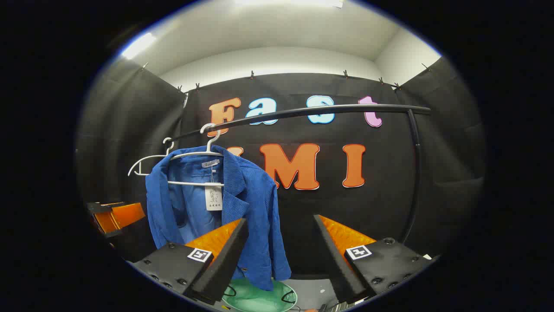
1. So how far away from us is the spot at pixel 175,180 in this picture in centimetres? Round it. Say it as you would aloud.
thirty-four centimetres
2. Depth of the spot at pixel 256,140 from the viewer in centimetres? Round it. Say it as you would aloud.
ninety-two centimetres
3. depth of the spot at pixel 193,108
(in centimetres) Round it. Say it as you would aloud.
ninety-seven centimetres
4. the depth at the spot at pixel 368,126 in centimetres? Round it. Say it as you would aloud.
eighty-three centimetres
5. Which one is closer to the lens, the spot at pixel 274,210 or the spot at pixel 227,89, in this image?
the spot at pixel 274,210
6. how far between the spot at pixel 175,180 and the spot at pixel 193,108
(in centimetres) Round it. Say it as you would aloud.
ninety-five centimetres
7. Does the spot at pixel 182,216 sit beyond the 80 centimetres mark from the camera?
no
